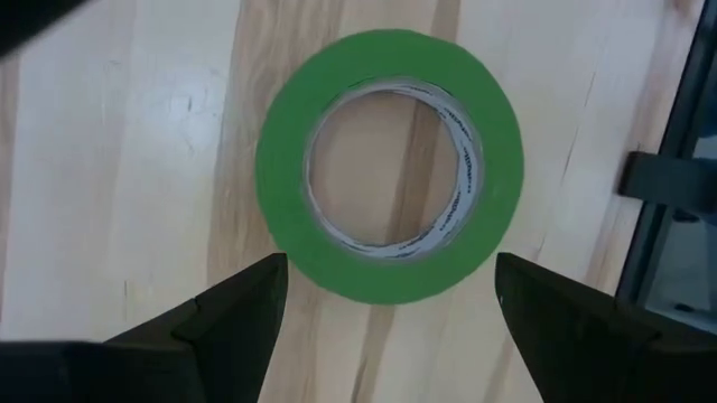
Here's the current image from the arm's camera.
how wide the green open-centred tape roll near 394,61 is?
=> Approximately 13.1 centimeters
What's the depth to the green open-centred tape roll near 394,61?
=> Approximately 16.5 centimeters
